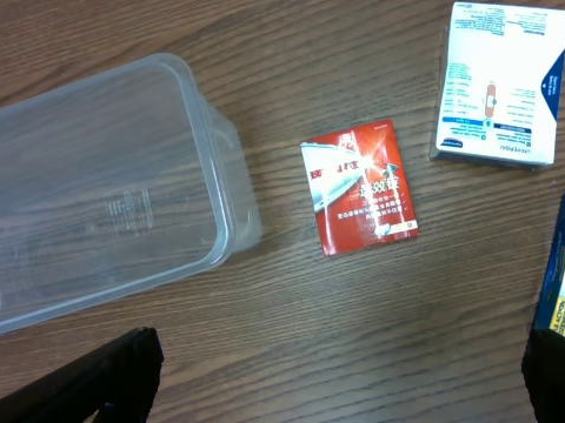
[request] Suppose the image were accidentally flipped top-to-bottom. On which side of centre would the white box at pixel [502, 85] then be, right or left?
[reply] right
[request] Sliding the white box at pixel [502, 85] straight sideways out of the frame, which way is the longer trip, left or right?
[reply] left
